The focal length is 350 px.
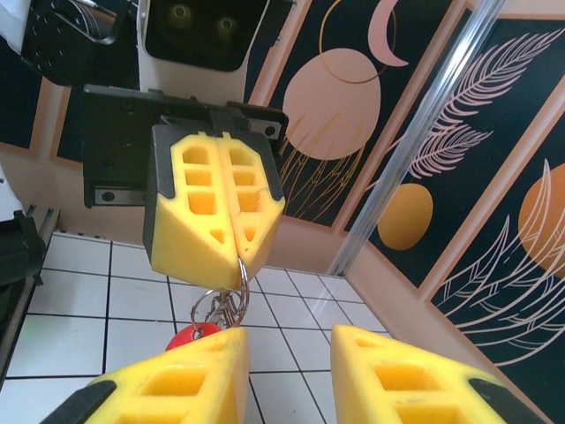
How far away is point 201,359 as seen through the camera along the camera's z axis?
0.235ft

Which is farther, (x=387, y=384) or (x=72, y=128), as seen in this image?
(x=72, y=128)

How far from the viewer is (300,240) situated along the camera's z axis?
3.094ft

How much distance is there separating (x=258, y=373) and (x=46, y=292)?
0.334m

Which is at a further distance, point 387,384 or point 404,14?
point 404,14

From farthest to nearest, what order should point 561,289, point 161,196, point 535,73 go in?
point 535,73 > point 561,289 > point 161,196

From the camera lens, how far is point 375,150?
89.4 centimetres

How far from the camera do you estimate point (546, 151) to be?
0.644 metres

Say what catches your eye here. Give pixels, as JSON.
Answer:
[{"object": "keyring", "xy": [241, 276]}]

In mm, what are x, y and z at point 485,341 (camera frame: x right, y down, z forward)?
(390, 242, 665)

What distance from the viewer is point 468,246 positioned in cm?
73.5

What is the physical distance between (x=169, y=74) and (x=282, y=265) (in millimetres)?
823

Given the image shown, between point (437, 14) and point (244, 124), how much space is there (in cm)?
81.9

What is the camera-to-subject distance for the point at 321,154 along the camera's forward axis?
844 millimetres

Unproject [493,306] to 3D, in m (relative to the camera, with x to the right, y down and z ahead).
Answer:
(0.407, 0.174, 0.667)

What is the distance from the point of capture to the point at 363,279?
38.15 inches

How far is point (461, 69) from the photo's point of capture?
0.833 meters

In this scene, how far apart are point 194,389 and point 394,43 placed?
2.824ft
